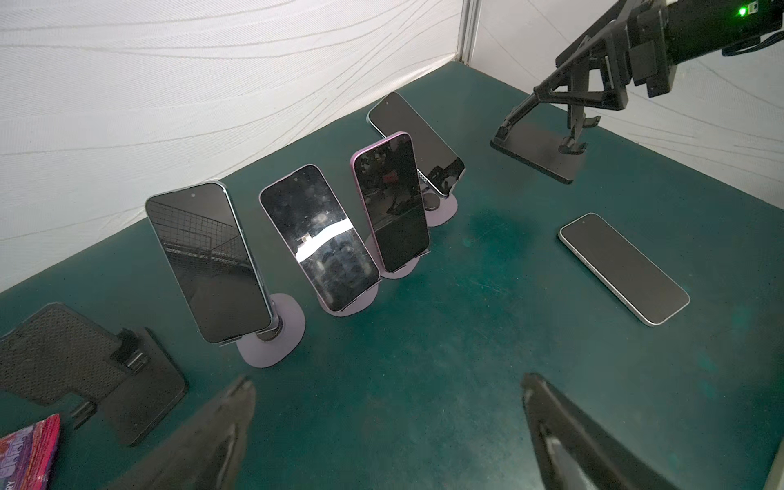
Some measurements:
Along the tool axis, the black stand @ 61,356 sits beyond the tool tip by 120 mm.
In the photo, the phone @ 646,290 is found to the right of the gripper.
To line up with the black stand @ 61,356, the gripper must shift left.
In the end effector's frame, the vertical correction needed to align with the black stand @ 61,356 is 117 mm down.
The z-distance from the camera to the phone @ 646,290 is 342 mm.
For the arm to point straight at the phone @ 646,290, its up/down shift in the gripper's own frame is 123 mm down.
